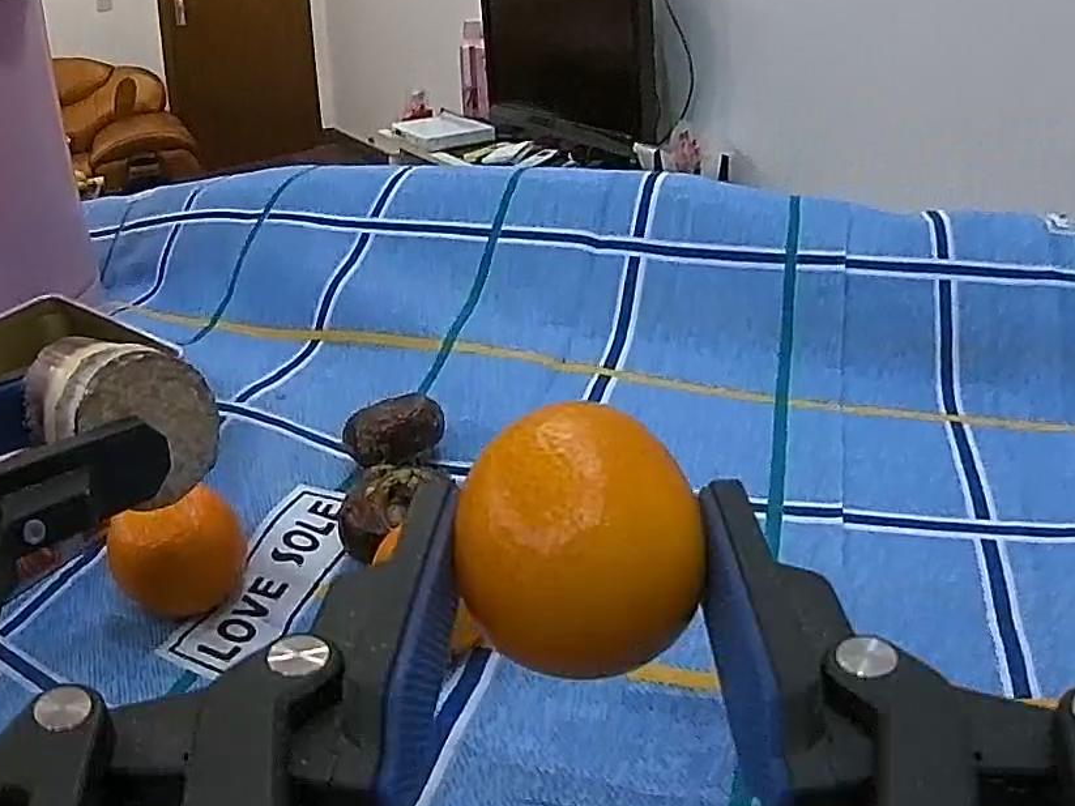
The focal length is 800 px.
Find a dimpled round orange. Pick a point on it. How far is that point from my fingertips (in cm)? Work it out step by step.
Where the fingertips would meet: pixel (582, 517), depth ~ 12.9 cm
Dimpled round orange: pixel (581, 541), depth ~ 9.9 cm
Forward = object depth - fingertip depth = 9.9 - 12.9 = -3.0 cm
Right of the fingertips ~ 0.0 cm
Down from the fingertips ~ -0.5 cm
Distance = sqrt(forward**2 + right**2 + down**2) = sqrt((-3.0)**2 + 0.0**2 + (-0.5)**2) = 3.0 cm
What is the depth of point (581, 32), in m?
1.945
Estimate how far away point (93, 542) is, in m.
0.249
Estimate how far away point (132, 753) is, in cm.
6.4
